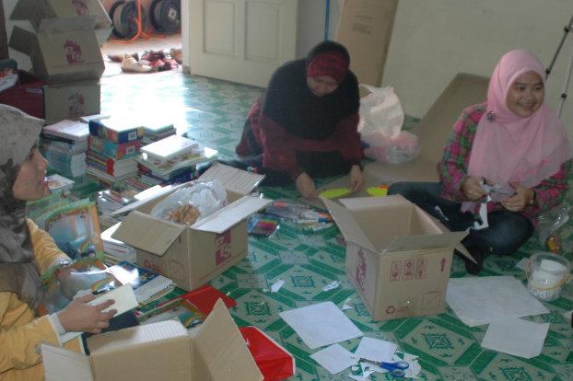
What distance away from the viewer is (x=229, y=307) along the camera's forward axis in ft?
8.45

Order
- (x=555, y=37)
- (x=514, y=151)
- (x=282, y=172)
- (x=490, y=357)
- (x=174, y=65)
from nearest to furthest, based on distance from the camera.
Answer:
(x=490, y=357) < (x=514, y=151) < (x=282, y=172) < (x=555, y=37) < (x=174, y=65)

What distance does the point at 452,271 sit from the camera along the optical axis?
2954mm

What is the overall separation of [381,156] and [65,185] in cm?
185

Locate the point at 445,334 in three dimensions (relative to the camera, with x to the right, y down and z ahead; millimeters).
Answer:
(620, 563, 2475)

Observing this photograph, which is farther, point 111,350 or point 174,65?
point 174,65

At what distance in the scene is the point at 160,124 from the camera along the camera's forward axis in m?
3.63

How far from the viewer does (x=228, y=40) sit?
5682 millimetres

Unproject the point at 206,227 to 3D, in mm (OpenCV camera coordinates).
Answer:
(-304, 145, 2533)

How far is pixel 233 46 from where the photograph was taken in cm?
567

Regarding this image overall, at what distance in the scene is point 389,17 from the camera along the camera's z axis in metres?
4.96

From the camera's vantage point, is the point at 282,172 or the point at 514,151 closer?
the point at 514,151

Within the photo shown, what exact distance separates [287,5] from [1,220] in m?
3.90

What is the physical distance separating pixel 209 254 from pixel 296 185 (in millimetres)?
1014

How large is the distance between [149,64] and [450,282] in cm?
412

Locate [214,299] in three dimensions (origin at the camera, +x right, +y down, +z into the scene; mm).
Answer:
(-282, 429, 2571)

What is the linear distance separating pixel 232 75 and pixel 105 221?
2853 mm

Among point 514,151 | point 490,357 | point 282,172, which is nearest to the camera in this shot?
point 490,357

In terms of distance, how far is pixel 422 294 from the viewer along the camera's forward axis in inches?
99.2

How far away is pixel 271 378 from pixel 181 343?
0.39 m

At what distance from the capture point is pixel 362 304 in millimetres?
2638

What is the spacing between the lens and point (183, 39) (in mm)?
5922

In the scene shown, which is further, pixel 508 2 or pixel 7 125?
pixel 508 2
